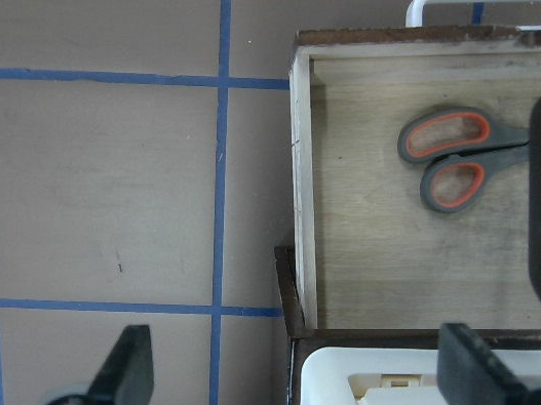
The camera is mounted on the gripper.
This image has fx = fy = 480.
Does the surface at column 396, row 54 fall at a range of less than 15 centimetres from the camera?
nope

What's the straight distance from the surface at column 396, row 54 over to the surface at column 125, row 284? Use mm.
350

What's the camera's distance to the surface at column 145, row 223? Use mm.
490

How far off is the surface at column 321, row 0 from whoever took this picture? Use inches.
18.0

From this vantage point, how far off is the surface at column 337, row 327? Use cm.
37.2

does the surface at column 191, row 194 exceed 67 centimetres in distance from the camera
nope

